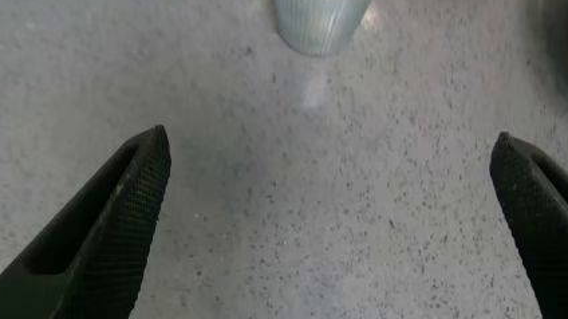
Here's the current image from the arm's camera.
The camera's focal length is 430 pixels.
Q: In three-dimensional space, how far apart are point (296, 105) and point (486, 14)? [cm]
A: Approximately 19.7 centimeters.
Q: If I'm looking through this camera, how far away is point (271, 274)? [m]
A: I'd say 0.335 meters.
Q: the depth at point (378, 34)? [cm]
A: That's 38.5 centimeters.
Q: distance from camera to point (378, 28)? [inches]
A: Roughly 15.2 inches from the viewpoint.
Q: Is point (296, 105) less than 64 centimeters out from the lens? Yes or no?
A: Yes
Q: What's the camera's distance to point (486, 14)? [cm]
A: About 39.2 centimeters.
